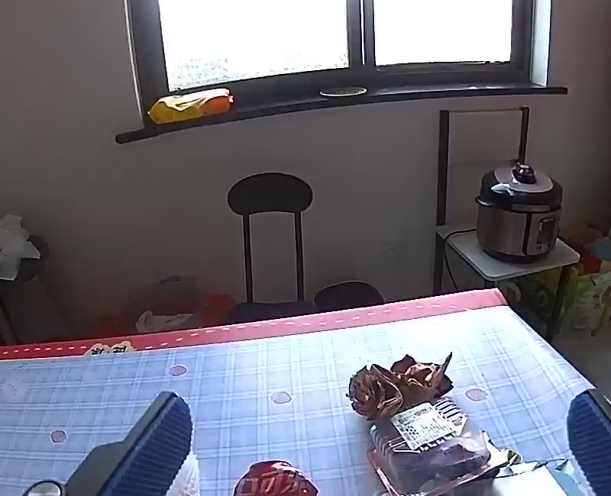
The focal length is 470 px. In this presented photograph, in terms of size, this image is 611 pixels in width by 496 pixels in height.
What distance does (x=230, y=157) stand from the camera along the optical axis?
4.793 feet

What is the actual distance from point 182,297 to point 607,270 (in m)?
1.614

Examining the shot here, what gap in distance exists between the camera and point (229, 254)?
1612mm

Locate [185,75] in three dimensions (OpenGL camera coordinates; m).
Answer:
(-0.409, 0.562, -1.448)

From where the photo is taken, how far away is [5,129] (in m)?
1.248

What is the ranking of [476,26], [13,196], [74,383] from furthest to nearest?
[476,26] > [13,196] > [74,383]

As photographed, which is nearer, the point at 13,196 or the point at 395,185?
the point at 13,196

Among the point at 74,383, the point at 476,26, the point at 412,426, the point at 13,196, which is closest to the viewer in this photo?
the point at 412,426

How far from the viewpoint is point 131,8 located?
126.0 centimetres

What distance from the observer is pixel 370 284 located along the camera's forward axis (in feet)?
5.939

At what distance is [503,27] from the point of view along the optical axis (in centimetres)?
160.1

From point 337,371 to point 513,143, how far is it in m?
1.338

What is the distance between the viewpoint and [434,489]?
428 millimetres

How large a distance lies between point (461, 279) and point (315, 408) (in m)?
1.132

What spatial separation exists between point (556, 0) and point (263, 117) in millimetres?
1165

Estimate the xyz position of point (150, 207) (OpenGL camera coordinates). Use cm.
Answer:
(-50.6, 13.4, -147.4)

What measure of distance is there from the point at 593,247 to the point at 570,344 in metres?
0.423

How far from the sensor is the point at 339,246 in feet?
5.578

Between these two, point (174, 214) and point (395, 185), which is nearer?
point (174, 214)

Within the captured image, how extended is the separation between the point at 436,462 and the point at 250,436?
0.264 m

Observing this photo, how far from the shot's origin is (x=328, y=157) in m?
1.532

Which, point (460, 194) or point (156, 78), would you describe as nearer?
point (156, 78)

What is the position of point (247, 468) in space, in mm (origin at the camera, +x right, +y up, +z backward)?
(-82, -276, -547)
